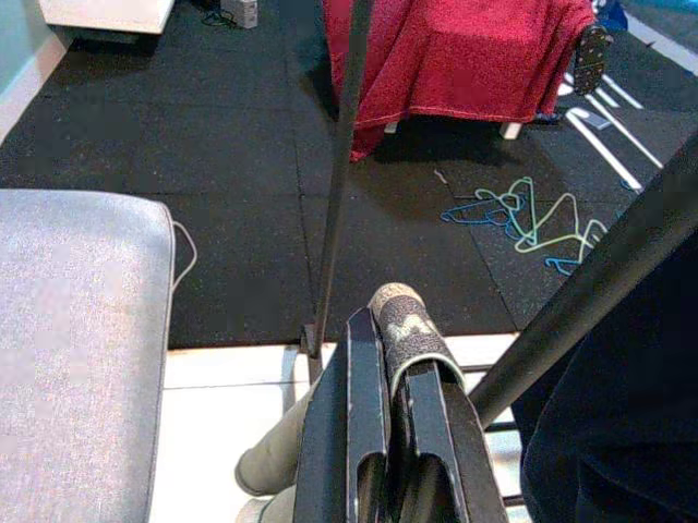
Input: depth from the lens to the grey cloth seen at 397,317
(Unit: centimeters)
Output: 9.3 centimeters
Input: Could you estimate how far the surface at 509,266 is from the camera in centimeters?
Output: 119.7 centimeters
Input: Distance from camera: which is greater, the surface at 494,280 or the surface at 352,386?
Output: the surface at 494,280
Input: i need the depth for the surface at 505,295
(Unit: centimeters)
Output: 111.7 centimeters
